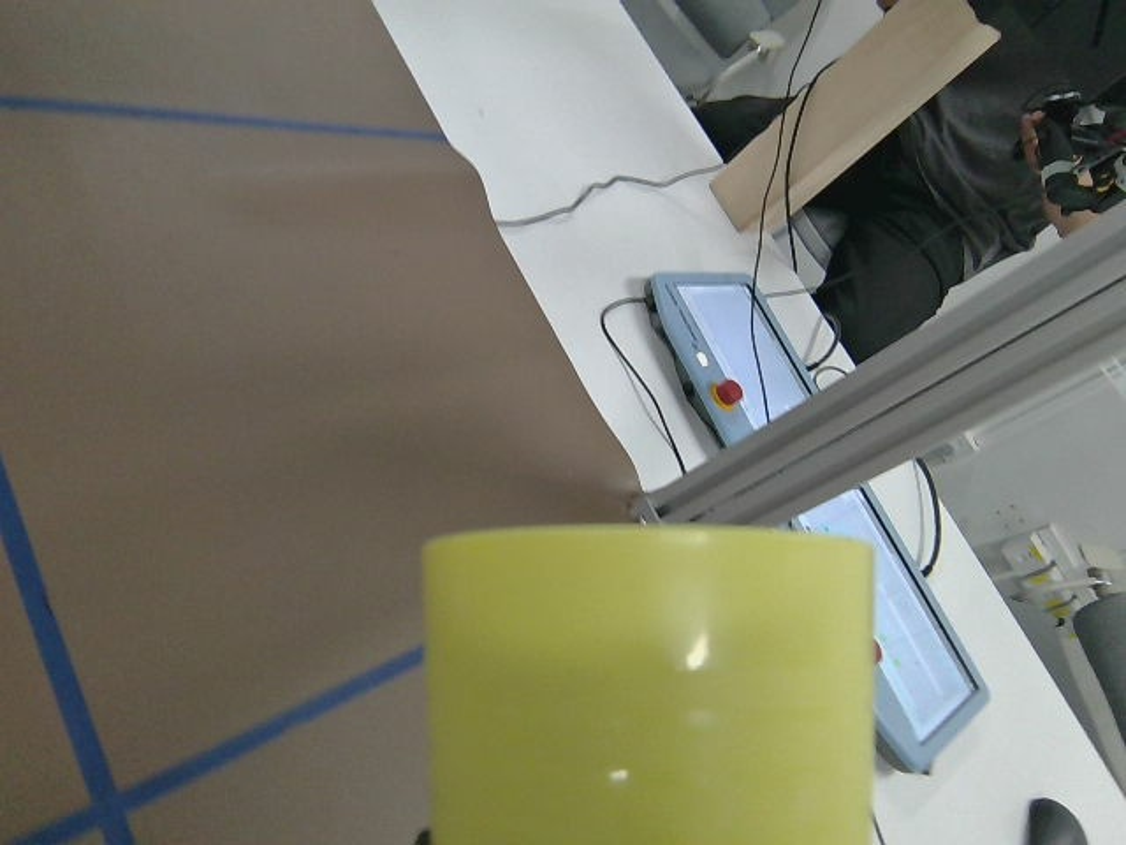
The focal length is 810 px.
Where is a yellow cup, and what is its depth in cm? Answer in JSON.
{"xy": [643, 685], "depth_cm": 10.1}
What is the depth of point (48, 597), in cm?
36.3
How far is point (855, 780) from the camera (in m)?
0.112
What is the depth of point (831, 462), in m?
0.495
